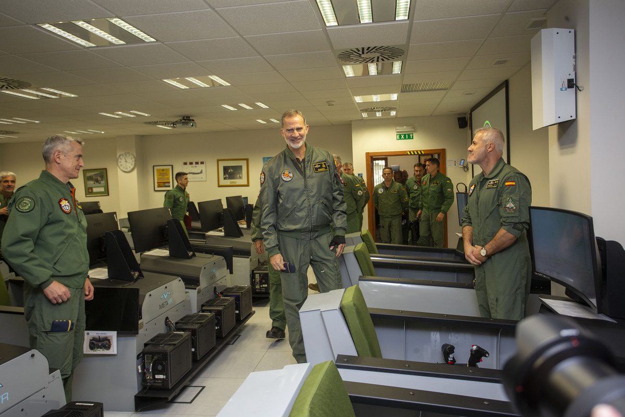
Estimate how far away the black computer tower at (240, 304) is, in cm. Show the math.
Edges: (237, 285), (237, 321)
Physical span ~ 33.6 cm
Span in pixels = 321 - 285 = 36 px
Focal length ~ 380 px
Distance = focal length * physical span / span in pixels = 380 * 33.6 / 36 = 354.7 cm
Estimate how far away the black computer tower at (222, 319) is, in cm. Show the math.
Edges: (218, 297), (218, 337)
Physical span ~ 33.1 cm
Span in pixels = 337 - 297 = 40 px
Distance = focal length * physical span / span in pixels = 380 * 33.1 / 40 = 314.4 cm
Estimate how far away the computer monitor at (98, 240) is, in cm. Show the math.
Edges: (101, 213), (105, 266)
Physical span ~ 36.8 cm
Span in pixels = sqrt((105 - 101)**2 + (266 - 213)**2) = 53 px
Distance = focal length * physical span / span in pixels = 380 * 36.8 / 53 = 263.8 cm
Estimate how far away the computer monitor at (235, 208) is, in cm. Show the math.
Edges: (237, 195), (237, 221)
Physical span ~ 38.0 cm
Span in pixels = 221 - 195 = 26 px
Distance = focal length * physical span / span in pixels = 380 * 38.0 / 26 = 555.4 cm
